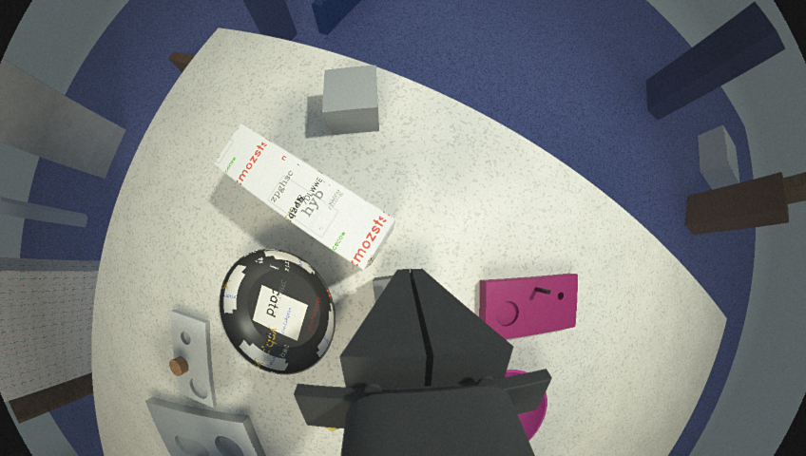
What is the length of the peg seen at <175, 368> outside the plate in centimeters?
about 1.5 cm
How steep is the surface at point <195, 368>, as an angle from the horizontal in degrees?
about 0 degrees
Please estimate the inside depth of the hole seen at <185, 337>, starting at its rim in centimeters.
about 0.6 cm
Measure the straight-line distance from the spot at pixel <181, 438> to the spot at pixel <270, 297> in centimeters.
about 28.5 cm
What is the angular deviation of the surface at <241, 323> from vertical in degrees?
about 49 degrees
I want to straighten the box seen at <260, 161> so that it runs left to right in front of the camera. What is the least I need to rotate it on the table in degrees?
about 32 degrees
